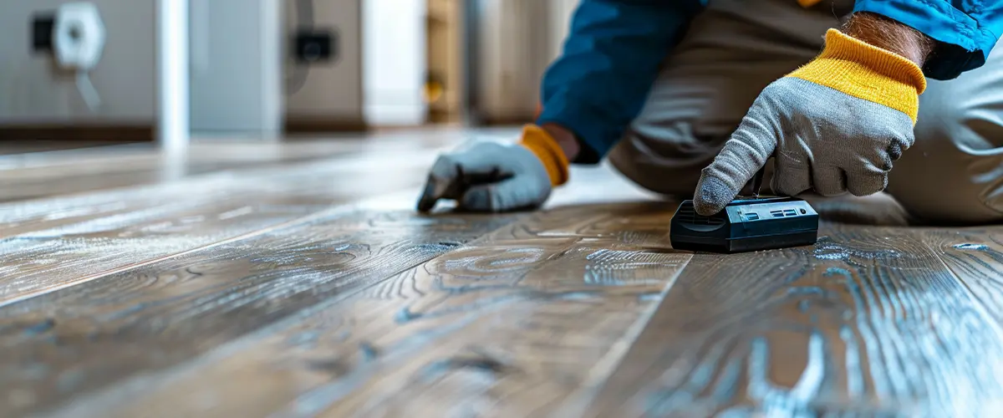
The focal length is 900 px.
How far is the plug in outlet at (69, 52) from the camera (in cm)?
330.3
